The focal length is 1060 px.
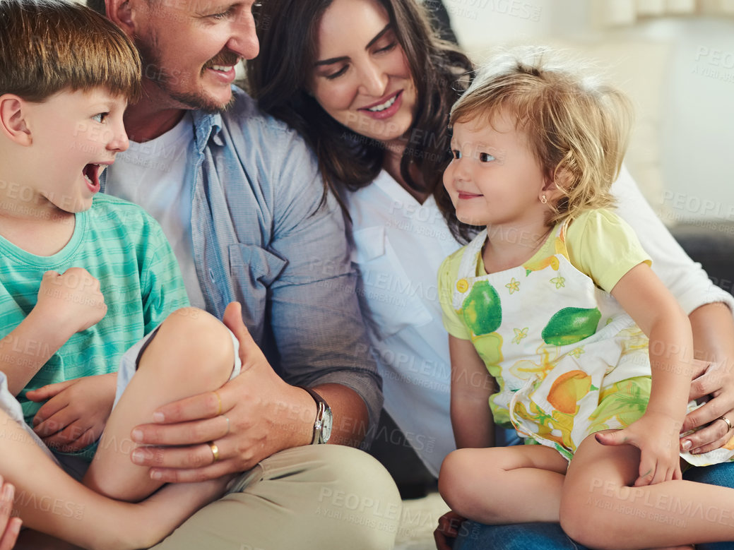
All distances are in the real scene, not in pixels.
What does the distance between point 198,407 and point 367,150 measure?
54 centimetres

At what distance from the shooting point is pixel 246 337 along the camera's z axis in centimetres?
114

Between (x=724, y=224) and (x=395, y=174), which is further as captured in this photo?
(x=724, y=224)

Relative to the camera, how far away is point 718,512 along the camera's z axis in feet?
3.49

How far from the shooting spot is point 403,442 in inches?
71.6

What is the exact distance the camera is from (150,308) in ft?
4.03

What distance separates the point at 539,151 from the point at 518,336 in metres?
0.22

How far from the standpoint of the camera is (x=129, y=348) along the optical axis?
1167 millimetres

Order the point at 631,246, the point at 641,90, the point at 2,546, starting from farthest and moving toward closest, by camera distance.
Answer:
the point at 641,90 > the point at 631,246 > the point at 2,546

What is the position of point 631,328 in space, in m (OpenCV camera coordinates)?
(0.31, 0.06, 1.22)

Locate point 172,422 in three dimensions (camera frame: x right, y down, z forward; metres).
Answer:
(-0.19, 0.15, 1.05)

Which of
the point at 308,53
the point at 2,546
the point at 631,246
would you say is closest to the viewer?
the point at 2,546

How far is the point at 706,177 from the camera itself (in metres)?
2.78

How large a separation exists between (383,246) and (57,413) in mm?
512

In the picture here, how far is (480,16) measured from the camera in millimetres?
2747

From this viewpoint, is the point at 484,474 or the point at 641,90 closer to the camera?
the point at 484,474

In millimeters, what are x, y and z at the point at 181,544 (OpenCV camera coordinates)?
(-186, 270, 1061)

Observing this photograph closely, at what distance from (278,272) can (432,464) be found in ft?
1.21

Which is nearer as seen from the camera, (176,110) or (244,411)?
(244,411)

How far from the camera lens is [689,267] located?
53.7 inches

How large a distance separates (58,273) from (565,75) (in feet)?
2.06

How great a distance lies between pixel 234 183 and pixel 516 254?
0.38 meters

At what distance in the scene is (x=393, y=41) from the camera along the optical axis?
4.63ft
